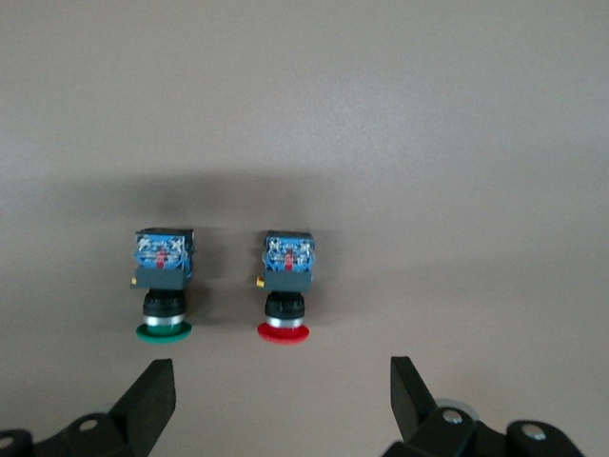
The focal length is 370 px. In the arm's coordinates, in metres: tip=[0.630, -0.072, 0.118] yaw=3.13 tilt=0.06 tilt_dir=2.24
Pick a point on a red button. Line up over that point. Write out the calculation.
Red button: at (285, 282)
Going straight down, the gripper lands at: (284, 294)
Error right in the picture ≈ 0.001 m
Error up in the picture ≈ 0.009 m
Picture right, in the arm's axes = (cos(yaw), sin(yaw)) = (cos(3.13), sin(3.13)) = (-1.000, 0.012)
Picture up, in the arm's axes = (-sin(yaw), cos(yaw)) = (-0.012, -1.000)
Move = error right · picture right + error up · picture up = 0.001 · (-1.000, 0.012) + 0.009 · (-0.012, -1.000) = (-0.001, -0.009) m
Target = tip + move = (0.630, -0.072) + (-0.001, -0.009) = (0.629, -0.081) m
Length of the move = √((-0.001)² + (-0.009)²) = 0.009 m
Lined up already (within 0.02 m)? 0.009 < 0.02, so yes
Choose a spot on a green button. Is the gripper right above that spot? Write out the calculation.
Green button: at (165, 286)
Going straight down, the gripper lands at: (284, 294)
Error right in the picture ≈ -0.082 m
Error up in the picture ≈ 0.009 m
Picture right, in the arm's axes = (cos(yaw), sin(yaw)) = (cos(3.13), sin(3.13)) = (-1.000, 0.012)
Picture up, in the arm's axes = (-sin(yaw), cos(yaw)) = (-0.012, -1.000)
Move = error right · picture right + error up · picture up = -0.082 · (-1.000, 0.012) + 0.009 · (-0.012, -1.000) = (0.082, -0.010) m
Target = tip + move = (0.630, -0.072) + (0.082, -0.010) = (0.712, -0.082) m
Length of the move = √(0.082² + (-0.010)²) = 0.083 m
Lined up (within 0.02 m)? 0.083 ≥ 0.02, so no
